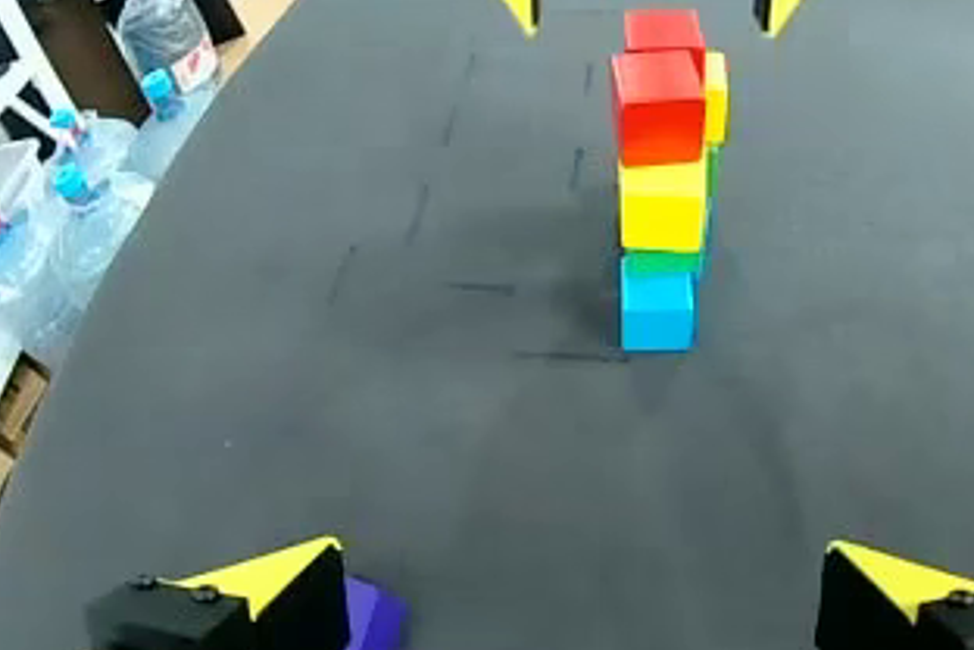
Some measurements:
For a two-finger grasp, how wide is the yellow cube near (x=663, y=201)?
1.2 inches.
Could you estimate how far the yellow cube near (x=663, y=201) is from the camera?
9.1 inches.
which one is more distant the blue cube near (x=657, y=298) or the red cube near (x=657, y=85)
The blue cube.
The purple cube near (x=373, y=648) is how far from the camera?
8.0 inches.
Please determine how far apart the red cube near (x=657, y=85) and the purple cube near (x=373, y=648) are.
8.7 inches.
